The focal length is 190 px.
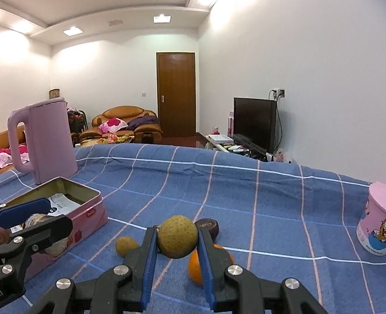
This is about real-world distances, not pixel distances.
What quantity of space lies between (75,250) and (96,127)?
12.751 ft

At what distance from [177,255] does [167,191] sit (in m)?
0.26

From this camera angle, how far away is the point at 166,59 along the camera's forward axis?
4036 mm

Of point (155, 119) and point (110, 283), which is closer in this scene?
point (110, 283)

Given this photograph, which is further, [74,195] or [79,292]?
[74,195]

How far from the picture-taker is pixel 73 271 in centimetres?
16.0

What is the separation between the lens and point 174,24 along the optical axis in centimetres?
366.5

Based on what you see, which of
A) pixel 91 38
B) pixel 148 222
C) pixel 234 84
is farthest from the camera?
pixel 91 38

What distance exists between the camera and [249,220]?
0.28 m

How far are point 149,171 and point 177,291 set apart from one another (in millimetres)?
279

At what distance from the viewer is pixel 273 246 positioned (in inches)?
8.61

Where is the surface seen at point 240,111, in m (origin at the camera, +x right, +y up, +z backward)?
(0.513, 0.497, -2.001)

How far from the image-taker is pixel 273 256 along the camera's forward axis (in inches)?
7.89

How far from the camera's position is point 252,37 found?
1.80 metres

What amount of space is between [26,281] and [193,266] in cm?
20.5

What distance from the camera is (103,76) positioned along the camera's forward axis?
3774 mm

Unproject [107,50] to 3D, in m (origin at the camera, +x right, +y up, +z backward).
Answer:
(-1.880, 2.555, -3.633)
